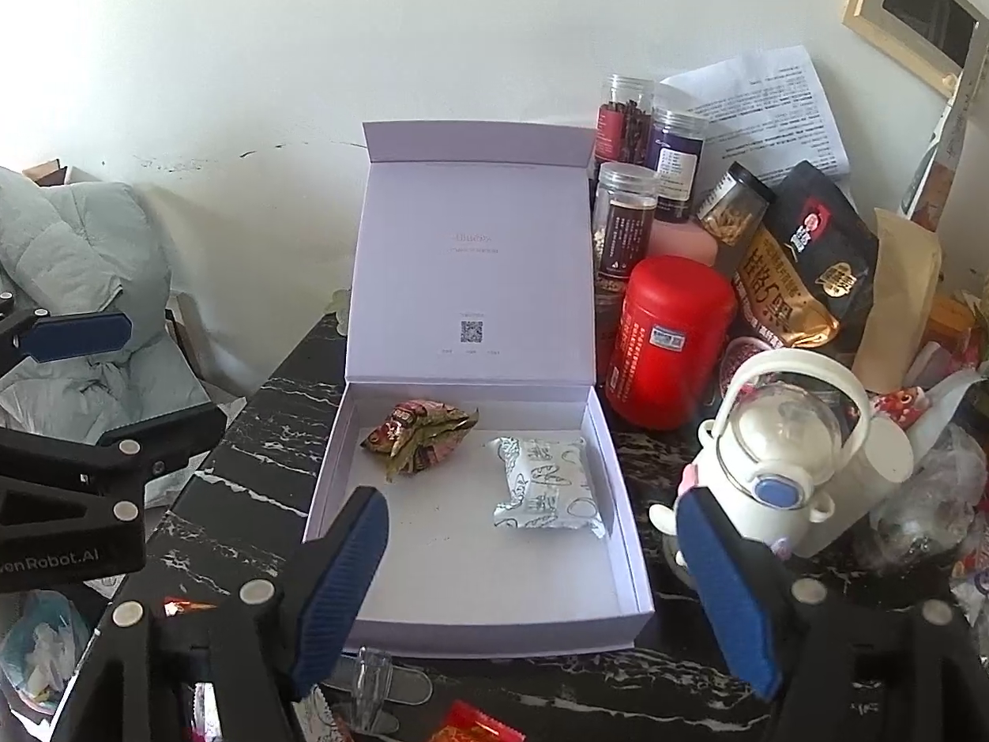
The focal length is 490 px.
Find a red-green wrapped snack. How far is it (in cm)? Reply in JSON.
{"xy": [418, 438], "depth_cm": 39.3}
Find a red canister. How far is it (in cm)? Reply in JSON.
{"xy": [667, 343], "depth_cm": 41.5}
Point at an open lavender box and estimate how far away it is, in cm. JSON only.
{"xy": [626, 530], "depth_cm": 33.0}
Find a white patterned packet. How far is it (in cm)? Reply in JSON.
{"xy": [548, 485], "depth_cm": 34.6}
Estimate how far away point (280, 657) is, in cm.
6.1
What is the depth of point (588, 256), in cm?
45.5
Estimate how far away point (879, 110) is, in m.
0.43
